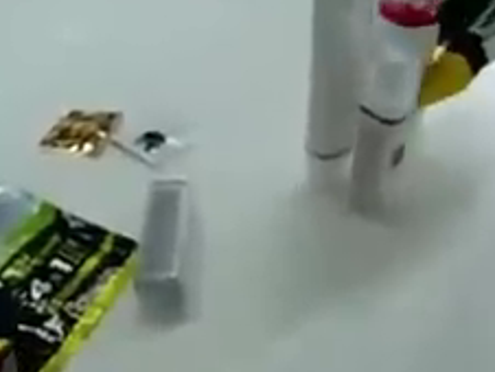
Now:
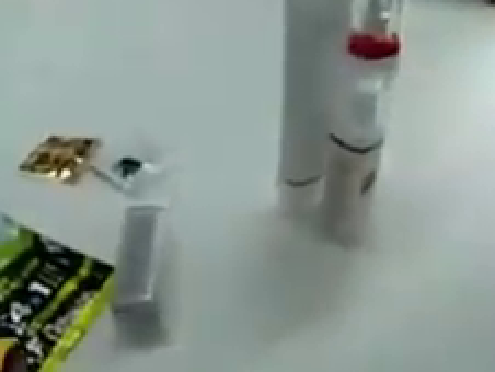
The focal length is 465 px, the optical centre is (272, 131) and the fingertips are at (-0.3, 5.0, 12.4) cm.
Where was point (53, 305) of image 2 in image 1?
[75, 282]
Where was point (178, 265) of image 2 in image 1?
[203, 241]
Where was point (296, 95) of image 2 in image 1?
[323, 67]
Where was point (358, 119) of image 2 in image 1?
[388, 90]
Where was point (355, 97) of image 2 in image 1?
[386, 68]
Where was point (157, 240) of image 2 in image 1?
[182, 215]
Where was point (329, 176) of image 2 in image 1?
[358, 148]
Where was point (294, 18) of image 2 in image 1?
out of view
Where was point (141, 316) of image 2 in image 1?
[164, 292]
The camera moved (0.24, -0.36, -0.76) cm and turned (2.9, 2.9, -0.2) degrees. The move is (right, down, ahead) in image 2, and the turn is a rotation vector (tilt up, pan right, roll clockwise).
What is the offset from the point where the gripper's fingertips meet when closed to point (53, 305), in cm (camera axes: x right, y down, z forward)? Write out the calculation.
Same point in image 1: (75, 282)
Lens distortion: too large to triangulate
Depth ≈ 25.7 cm
Right of the camera ≈ -13.9 cm
Down from the camera ≈ 11.1 cm
From the fingertips = (right, down, depth) − fingertips = (-13.9, 11.1, 25.7) − (-0.3, 5.0, 12.4) = (-13.6, 6.1, 13.3) cm
Between the fingers? no
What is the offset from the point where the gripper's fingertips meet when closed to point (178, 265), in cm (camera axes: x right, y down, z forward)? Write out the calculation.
Same point in image 1: (203, 241)
Lens distortion: small
Corrected for the turn = (203, 241) rotated by (-2.9, -2.9, 0.2) degrees = (177, 267)
Parallax in y = 267 − 265 = 2 px, too small to triangulate
Depth ≈ 30.0 cm
Right of the camera ≈ -6.4 cm
Down from the camera ≈ 9.1 cm
From the fingertips = (right, down, depth) − fingertips = (-6.4, 9.1, 30.0) − (-0.3, 5.0, 12.4) = (-6.1, 4.1, 17.6) cm
Between the fingers? no
